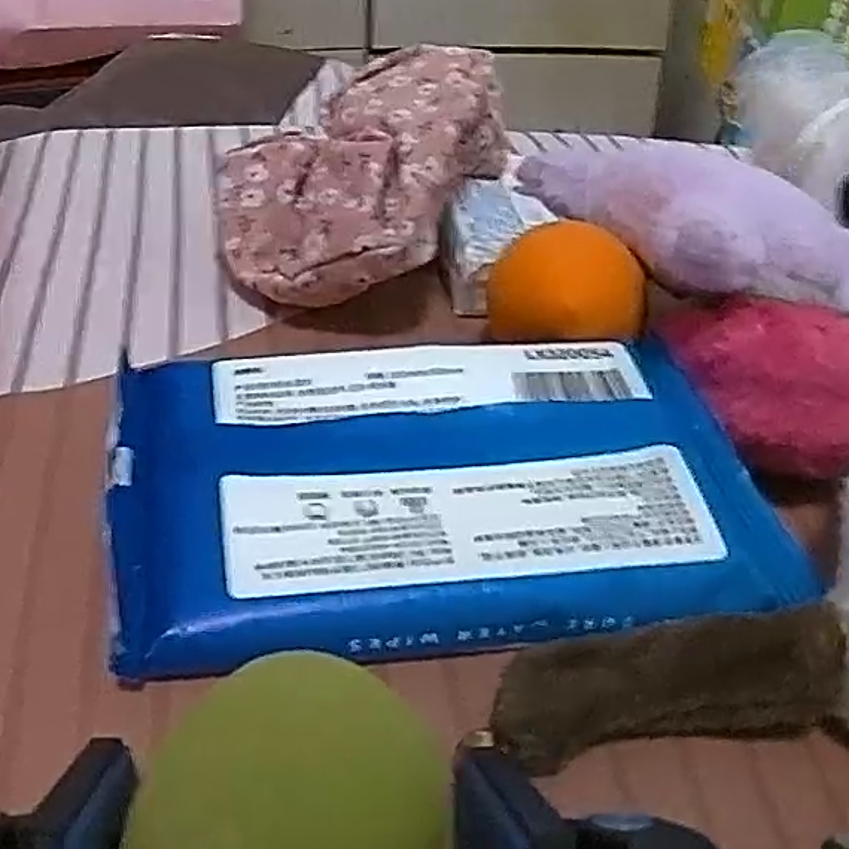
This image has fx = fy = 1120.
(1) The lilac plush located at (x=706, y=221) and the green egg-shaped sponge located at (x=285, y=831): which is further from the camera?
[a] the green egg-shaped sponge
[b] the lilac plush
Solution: b
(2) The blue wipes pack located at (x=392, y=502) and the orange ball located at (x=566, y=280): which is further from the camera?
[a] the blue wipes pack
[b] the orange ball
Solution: b
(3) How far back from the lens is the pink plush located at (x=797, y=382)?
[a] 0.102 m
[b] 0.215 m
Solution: b
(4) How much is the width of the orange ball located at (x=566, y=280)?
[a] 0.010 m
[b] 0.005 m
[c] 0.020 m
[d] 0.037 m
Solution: d
